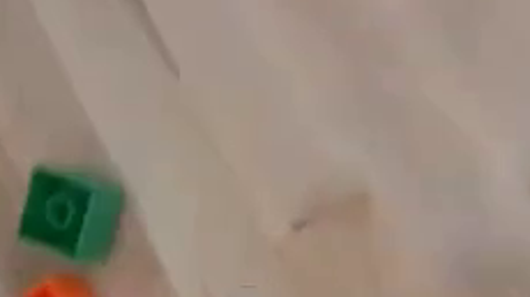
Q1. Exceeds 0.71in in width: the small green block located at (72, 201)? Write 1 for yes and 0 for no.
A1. 1

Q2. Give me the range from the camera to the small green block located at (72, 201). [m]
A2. That's 0.303m.

